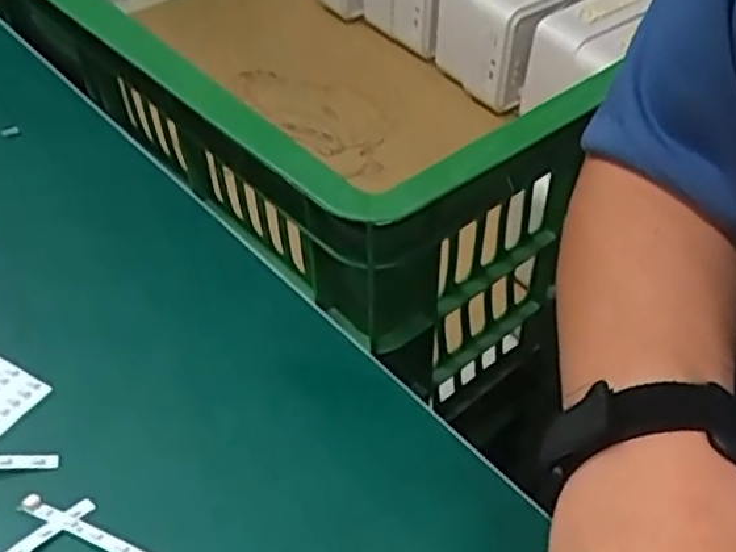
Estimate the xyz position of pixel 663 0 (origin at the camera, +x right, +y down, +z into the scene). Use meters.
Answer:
(0.123, -0.115, 0.331)

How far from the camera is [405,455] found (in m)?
0.346

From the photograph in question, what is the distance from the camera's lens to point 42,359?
0.375 metres

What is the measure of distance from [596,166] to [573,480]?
0.507 feet

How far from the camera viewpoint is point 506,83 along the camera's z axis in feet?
2.208

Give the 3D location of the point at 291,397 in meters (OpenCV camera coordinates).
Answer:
(-0.035, 0.055, 0.374)

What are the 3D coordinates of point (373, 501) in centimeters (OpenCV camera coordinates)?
(0.3, 9.2, 33.2)

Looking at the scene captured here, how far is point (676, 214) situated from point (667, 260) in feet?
0.064

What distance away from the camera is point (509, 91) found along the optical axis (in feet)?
2.226

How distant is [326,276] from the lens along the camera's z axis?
40.9 cm

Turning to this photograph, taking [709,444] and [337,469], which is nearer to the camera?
[709,444]

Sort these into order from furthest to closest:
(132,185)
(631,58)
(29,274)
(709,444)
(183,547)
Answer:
(132,185) > (29,274) > (631,58) > (183,547) > (709,444)

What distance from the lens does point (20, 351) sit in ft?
1.240

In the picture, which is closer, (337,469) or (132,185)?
(337,469)

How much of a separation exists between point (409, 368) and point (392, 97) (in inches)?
13.24

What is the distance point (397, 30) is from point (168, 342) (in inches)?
18.11

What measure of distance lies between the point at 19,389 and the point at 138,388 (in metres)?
0.049

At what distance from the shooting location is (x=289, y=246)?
17.19 inches

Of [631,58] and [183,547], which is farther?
[631,58]

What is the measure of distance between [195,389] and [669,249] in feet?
0.703

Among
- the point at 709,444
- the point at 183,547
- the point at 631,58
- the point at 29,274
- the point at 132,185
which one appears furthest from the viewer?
the point at 132,185

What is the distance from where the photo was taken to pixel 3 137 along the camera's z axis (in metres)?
0.488

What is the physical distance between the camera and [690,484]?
228 mm
